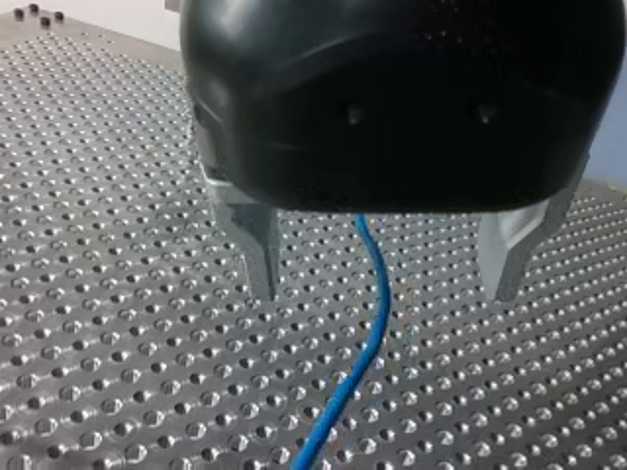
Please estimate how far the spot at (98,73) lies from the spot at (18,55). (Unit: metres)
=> 0.074 metres
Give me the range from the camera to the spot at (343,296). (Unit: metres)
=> 0.388 metres
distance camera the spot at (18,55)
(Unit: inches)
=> 23.1 inches
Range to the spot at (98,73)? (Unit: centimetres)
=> 59.8 centimetres
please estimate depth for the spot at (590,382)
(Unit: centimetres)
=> 37.6 centimetres
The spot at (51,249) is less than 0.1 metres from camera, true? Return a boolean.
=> False
